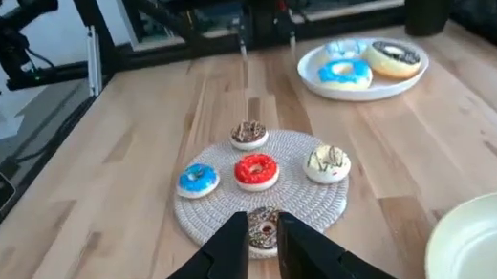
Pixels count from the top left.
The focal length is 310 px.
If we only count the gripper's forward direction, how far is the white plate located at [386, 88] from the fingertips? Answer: The forward distance from the fingertips along the gripper's axis to the white plate located at [386, 88] is 342 mm.
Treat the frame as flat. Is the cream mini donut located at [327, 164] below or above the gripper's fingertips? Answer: The cream mini donut located at [327, 164] appears above the gripper's fingertips in the frame.
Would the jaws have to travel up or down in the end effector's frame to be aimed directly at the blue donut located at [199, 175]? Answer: For pointing at the blue donut located at [199, 175], the required vertical shift in the end effector's frame is down.
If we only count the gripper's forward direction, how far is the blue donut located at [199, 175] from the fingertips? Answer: The forward distance from the fingertips along the gripper's axis to the blue donut located at [199, 175] is 228 mm.
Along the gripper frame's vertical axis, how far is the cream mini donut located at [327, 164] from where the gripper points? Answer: The up/down move of the end effector in its own frame that lines it up with the cream mini donut located at [327, 164] is 50 mm down.
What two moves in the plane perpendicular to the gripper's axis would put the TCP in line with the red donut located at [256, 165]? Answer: To line the gripper up with the red donut located at [256, 165] in its own frame, it should move 12 mm to the right and 60 mm down.
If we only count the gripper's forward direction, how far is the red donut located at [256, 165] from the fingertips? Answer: The forward distance from the fingertips along the gripper's axis to the red donut located at [256, 165] is 230 mm.
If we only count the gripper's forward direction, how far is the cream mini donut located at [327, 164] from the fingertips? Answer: The forward distance from the fingertips along the gripper's axis to the cream mini donut located at [327, 164] is 207 mm.
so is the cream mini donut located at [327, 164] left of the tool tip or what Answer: No.
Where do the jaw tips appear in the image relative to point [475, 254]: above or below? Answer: In the image, the jaw tips are above point [475, 254].
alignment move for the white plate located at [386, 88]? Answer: Before approaching the white plate located at [386, 88], the arm must first move 195 mm to the right and 13 mm up.
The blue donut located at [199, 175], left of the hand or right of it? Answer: The side of the gripper that the blue donut located at [199, 175] is on is the left.
